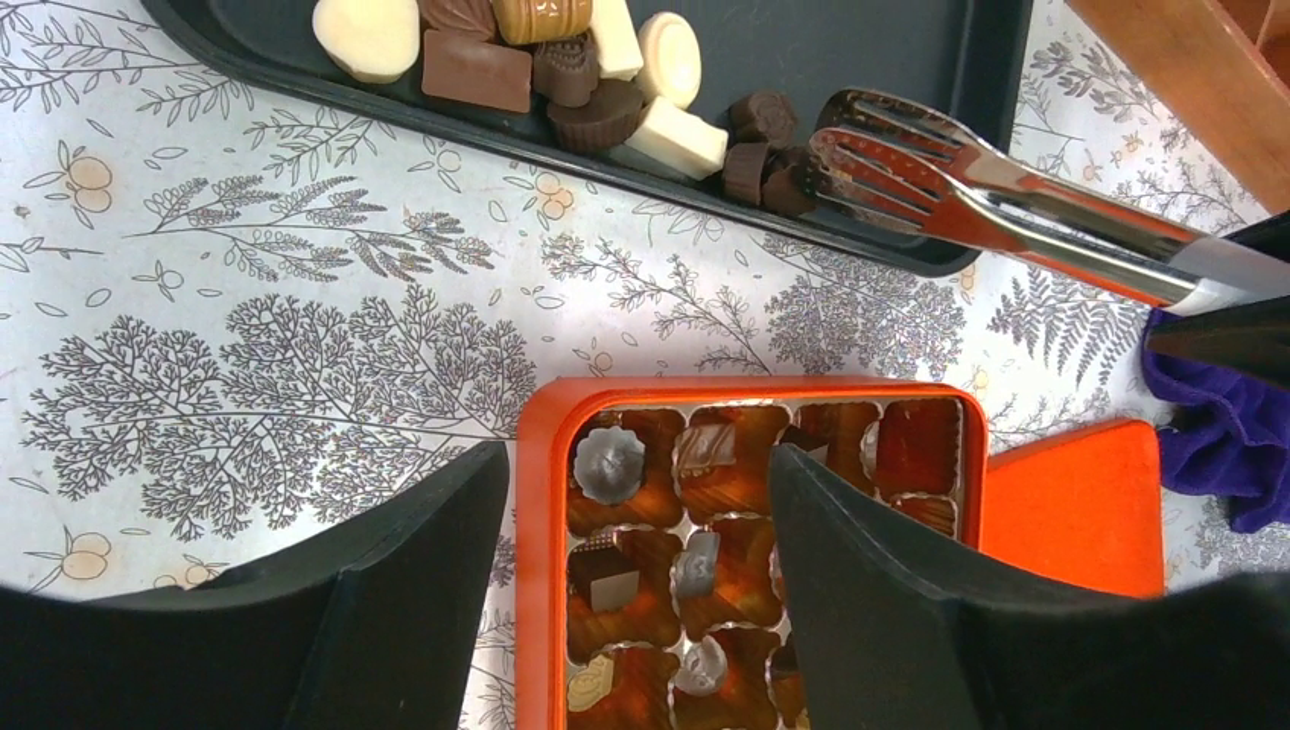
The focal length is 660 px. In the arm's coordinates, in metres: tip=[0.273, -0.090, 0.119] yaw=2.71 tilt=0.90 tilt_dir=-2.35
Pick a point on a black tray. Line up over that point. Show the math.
Black tray: at (933, 52)
Where the gripper would land: (566, 425)
Offset right in the picture ≈ 0.199 m
Offset up in the picture ≈ 0.168 m
Picture right, in the arm's axes = (cos(yaw), sin(yaw)) = (cos(2.71), sin(2.71)) = (-0.908, 0.418)
Picture up, in the arm's axes = (-sin(yaw), cos(yaw)) = (-0.418, -0.908)
Move = offset right * picture right + offset up * picture up = 0.199 * (-0.908, 0.418) + 0.168 * (-0.418, -0.908) = (-0.251, -0.069) m
Goal = tip + move = (0.273, -0.090) + (-0.251, -0.069) = (0.022, -0.159) m
Length of the move = sqrt((-0.251)^2 + (-0.069)^2) = 0.260 m
Lined up already (within 0.02 m)? 0.260 >= 0.02, so no
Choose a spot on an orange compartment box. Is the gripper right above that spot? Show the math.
Orange compartment box: at (647, 630)
Where the gripper would land: (566, 425)
Offset right in the picture ≈ 0.036 m
Offset up in the picture ≈ -0.081 m
Picture right, in the arm's axes = (cos(yaw), sin(yaw)) = (cos(2.71), sin(2.71)) = (-0.908, 0.418)
Picture up, in the arm's axes = (-sin(yaw), cos(yaw)) = (-0.418, -0.908)
Move = offset right * picture right + offset up * picture up = 0.036 * (-0.908, 0.418) + (-0.081) * (-0.418, -0.908) = (0.001, 0.089) m
Goal = tip + move = (0.273, -0.090) + (0.001, 0.089) = (0.274, -0.001) m
Length of the move = sqrt(0.001^2 + 0.089^2) = 0.089 m
Lined up (within 0.02 m)? 0.089 >= 0.02, so no
